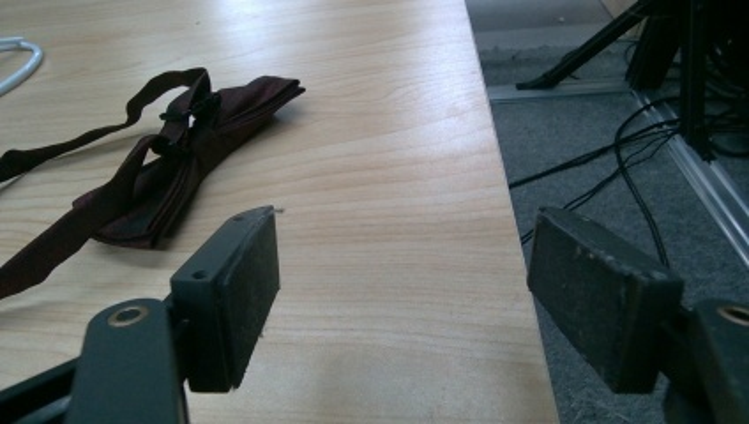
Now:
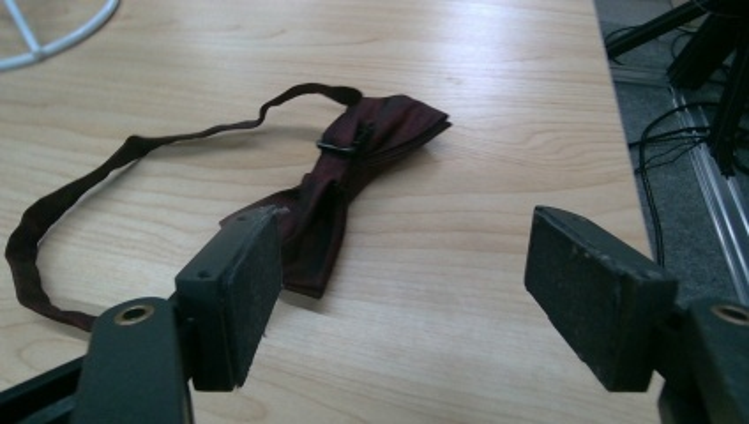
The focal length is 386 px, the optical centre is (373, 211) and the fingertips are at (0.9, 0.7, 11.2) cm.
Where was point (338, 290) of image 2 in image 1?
[181, 246]
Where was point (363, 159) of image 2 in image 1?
[213, 128]
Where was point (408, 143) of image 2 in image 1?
[259, 109]
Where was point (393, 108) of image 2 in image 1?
[251, 86]
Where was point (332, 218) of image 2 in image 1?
[173, 176]
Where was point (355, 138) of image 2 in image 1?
[194, 104]
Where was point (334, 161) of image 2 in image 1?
[175, 128]
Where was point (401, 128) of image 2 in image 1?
[258, 100]
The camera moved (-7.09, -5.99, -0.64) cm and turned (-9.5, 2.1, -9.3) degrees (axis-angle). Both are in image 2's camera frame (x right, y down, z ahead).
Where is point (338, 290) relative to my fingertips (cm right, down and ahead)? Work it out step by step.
Same point in image 1: (181, 246)
Lens distortion: small
Without the rotation = (181, 246) rotated by (9.5, -2.1, 9.3) degrees = (164, 149)
Shift in x = 164 - 338 = -174 px
Pixels from centre = 164 - 373 = -209 px
Depth = (focal length * move right - pixels from centre * move ahead) / shift = (386 * (-7.09) - (-209) * (-0.64)) / (-174) = (-2736.74 - 133.76) / (-174) = -2870.5 / (-174) = 16.5 cm
Right of the camera = (x - centre x) * depth / focal length = (338 - 373) * 16.5 / 386 = -1.5 cm
Down from the camera = (y - centre y) * depth / focal length = (290 - 211) * 16.5 / 386 = 3.4 cm
Offset = (right, down, depth) - fingertips = (-1.5, 3.4, 16.5) - (0.9, 0.7, 11.2) = (-2.4, 2.7, 5.3) cm
Between the fingers? no
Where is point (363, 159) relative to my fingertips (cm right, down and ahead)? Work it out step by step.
Same point in image 1: (213, 128)
Lens distortion: small
Without the rotation = (213, 128) rotated by (9.5, -2.1, 9.3) degrees = (209, 28)
Shift in x = 209 - 363 = -154 px
Pixels from centre = 209 - 373 = -164 px
Depth = (focal length * move right - pixels from centre * move ahead) / shift = (386 * (-7.09) - (-164) * (-0.64)) / (-154) = (-2736.74 - 104.96) / (-154) = -2841.7 / (-154) = 18.5 cm
Right of the camera = (x - centre x) * depth / focal length = (363 - 373) * 18.5 / 386 = -0.5 cm
Down from the camera = (y - centre y) * depth / focal length = (159 - 211) * 18.5 / 386 = -2.5 cm
Offset = (right, down, depth) - fingertips = (-0.5, -2.5, 18.5) - (0.9, 0.7, 11.2) = (-1.4, -3.2, 7.3) cm
Between the fingers? no
